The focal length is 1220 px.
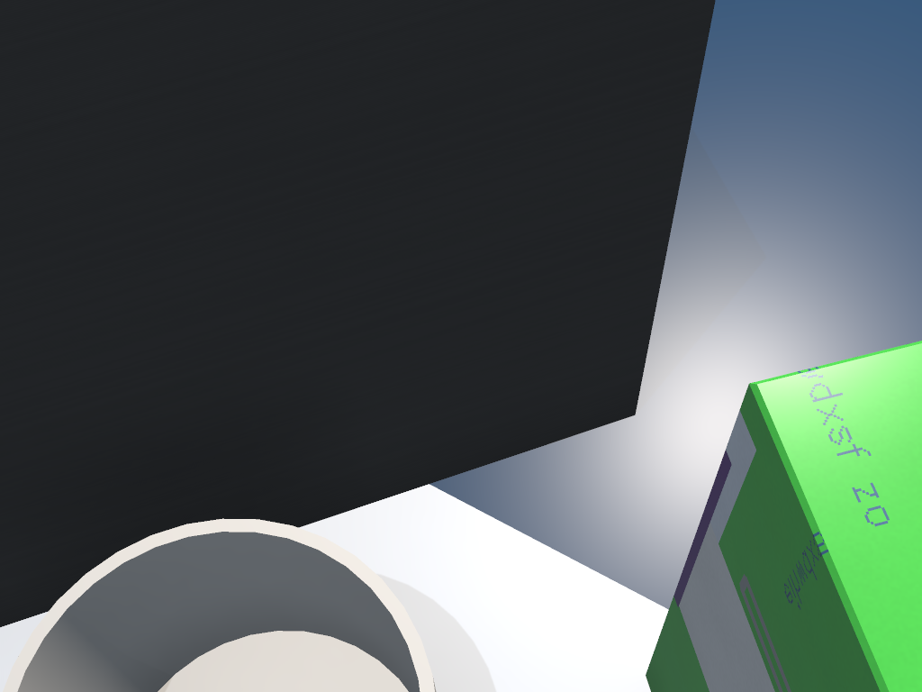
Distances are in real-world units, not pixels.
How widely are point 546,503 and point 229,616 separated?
0.09 meters

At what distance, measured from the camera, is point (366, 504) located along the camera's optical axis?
0.35 m

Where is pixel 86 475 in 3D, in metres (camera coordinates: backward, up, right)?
(-0.282, -0.030, -0.086)

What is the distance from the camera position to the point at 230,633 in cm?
32.1

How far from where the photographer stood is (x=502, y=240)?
259 mm

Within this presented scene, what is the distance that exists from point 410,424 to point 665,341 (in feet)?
0.32

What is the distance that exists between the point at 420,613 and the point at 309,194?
0.15 meters

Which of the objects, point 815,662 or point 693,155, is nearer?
point 815,662

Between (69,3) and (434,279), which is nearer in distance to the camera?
(69,3)

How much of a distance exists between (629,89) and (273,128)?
6.9 centimetres

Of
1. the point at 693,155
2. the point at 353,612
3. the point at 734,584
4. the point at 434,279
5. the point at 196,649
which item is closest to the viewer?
the point at 734,584

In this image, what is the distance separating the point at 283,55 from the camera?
19.4 centimetres

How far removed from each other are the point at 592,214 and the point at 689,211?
0.14 m

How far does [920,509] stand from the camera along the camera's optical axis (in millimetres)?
169

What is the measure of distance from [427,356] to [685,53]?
0.320ft

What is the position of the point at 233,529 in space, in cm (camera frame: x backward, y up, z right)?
(-26.5, -4.0, -4.9)

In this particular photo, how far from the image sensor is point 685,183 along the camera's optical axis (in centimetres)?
40.2

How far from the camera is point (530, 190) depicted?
24.7cm

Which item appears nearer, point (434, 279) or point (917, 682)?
point (917, 682)

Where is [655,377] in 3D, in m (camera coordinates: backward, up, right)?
(-0.366, -0.009, 0.058)

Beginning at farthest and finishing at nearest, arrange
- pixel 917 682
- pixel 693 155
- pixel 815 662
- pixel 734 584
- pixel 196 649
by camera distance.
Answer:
pixel 693 155 → pixel 196 649 → pixel 734 584 → pixel 815 662 → pixel 917 682

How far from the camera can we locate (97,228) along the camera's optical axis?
8.38 inches

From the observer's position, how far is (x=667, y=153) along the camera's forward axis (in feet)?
0.83
